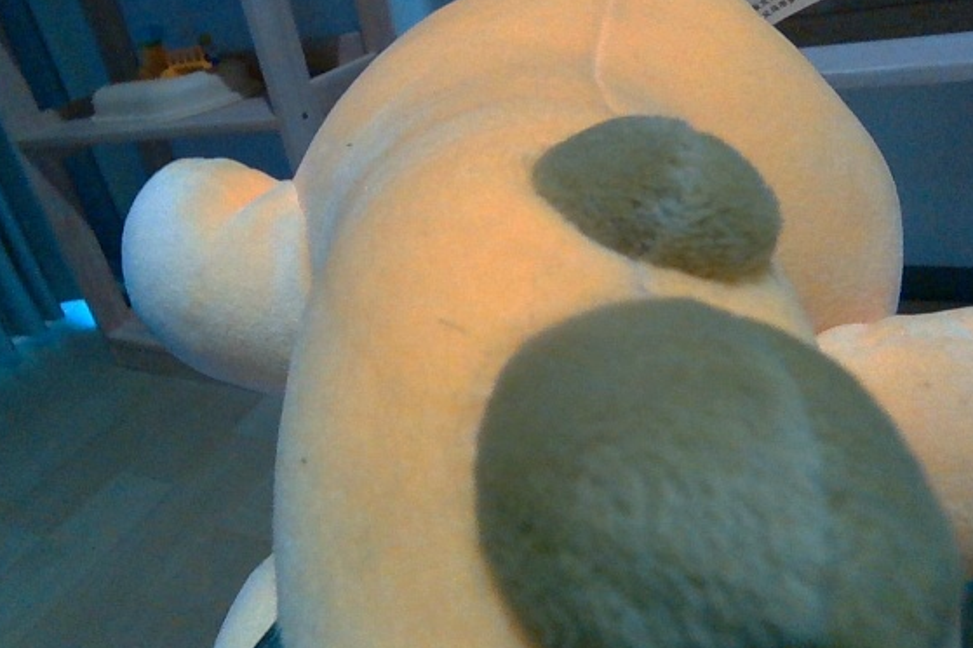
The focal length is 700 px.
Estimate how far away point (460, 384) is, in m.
0.061
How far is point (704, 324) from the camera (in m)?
0.058
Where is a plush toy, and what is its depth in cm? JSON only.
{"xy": [533, 511], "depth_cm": 5.2}
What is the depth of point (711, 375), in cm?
5.3
